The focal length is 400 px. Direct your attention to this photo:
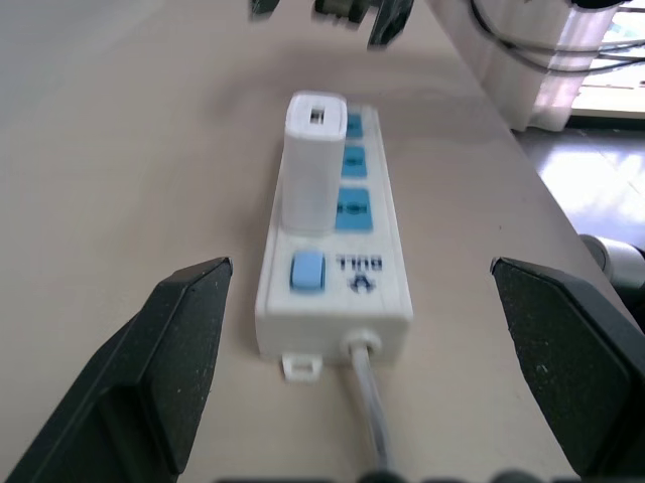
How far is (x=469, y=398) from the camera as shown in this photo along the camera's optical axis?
0.151m

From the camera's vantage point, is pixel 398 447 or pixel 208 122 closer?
pixel 398 447

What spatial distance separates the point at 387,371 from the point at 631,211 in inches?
52.37

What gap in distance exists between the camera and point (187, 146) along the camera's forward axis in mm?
270

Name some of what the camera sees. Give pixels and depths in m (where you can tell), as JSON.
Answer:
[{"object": "white charger", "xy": [311, 161], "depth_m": 0.140}, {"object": "thin white cord", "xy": [373, 413]}]

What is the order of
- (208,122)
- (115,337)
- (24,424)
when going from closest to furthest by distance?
(115,337), (24,424), (208,122)

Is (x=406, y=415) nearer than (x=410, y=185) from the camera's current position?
Yes

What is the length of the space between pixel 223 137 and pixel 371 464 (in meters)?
0.226

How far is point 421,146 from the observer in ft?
0.933

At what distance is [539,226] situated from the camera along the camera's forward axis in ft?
0.740

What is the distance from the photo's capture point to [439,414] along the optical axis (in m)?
0.147

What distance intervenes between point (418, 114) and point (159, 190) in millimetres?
207

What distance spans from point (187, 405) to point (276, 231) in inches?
3.99

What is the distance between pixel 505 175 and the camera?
0.262 metres

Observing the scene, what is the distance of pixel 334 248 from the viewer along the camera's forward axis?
0.160m

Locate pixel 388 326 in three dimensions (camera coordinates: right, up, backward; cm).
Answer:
(2.4, -3.0, -14.2)

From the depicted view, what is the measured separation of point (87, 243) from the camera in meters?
0.201

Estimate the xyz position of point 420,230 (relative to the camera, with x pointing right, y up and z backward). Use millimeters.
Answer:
(54, 7, -220)
